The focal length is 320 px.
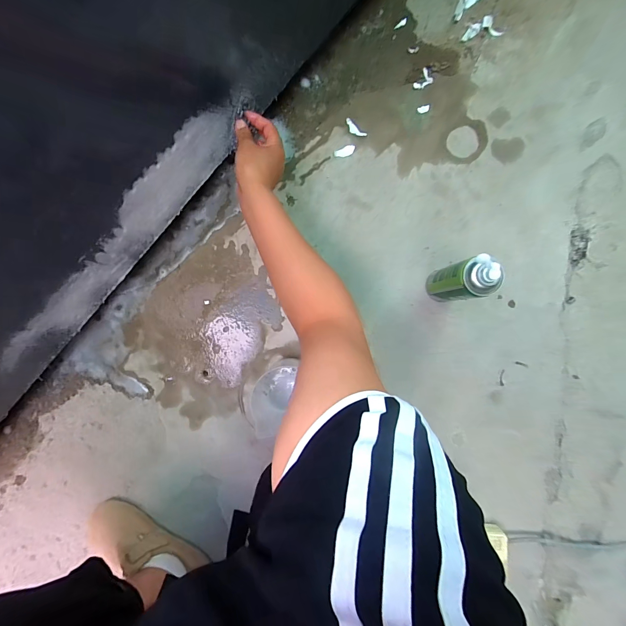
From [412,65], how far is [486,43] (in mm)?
154

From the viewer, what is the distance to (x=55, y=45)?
0.503 metres

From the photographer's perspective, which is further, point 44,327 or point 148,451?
point 148,451

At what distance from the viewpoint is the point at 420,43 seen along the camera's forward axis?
0.641 meters

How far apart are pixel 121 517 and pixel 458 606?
665 mm

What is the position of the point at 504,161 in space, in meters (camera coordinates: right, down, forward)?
(0.374, -0.295, 0.624)

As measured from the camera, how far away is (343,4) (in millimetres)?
613

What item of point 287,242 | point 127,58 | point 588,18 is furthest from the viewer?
point 588,18

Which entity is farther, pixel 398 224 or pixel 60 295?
pixel 398 224

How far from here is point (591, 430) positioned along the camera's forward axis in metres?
0.585

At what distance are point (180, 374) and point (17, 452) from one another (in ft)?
1.119

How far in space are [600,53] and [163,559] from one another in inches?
52.84

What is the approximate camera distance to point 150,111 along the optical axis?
23.70 inches

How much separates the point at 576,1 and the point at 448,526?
3.344ft

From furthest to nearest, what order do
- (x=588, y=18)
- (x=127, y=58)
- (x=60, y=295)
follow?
1. (x=588, y=18)
2. (x=127, y=58)
3. (x=60, y=295)

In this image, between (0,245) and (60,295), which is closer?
(60,295)

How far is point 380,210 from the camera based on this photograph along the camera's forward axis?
642 mm

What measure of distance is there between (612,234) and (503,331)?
0.291 meters

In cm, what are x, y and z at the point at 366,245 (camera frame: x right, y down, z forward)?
(10.7, -13.5, 64.5)

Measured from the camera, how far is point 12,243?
60.5 cm

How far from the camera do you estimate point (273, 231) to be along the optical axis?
1.343 feet

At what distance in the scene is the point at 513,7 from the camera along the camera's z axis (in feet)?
2.093

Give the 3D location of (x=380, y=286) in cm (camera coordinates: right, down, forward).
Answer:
(13.4, -5.2, 63.9)
